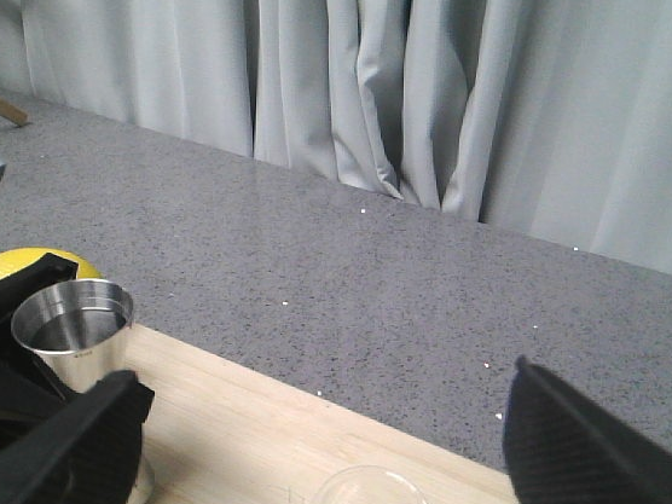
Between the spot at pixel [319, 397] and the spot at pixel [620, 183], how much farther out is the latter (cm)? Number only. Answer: 14.8
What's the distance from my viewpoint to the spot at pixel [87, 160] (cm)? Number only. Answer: 69.9
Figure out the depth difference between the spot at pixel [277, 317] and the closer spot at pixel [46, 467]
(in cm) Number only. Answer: 39.4
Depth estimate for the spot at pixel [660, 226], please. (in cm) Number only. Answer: 54.8
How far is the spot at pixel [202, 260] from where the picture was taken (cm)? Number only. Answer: 53.4
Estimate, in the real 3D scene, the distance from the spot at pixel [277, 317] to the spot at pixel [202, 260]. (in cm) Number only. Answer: 10.7
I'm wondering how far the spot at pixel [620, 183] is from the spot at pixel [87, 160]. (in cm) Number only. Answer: 57.6
